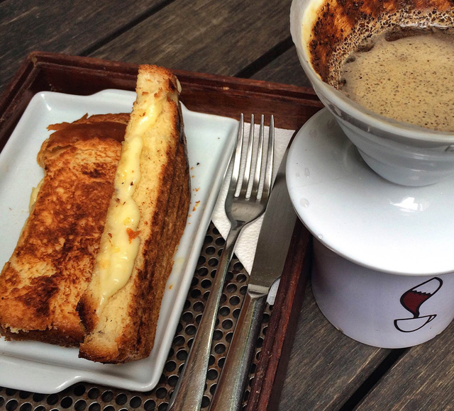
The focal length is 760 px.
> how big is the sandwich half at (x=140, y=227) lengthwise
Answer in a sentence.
The object referred to as the sandwich half at (x=140, y=227) is roughly 0.121 m long.
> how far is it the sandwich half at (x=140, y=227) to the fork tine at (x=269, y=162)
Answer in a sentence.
Going straight from the sandwich half at (x=140, y=227) to the fork tine at (x=269, y=162) covers 0.072 m.
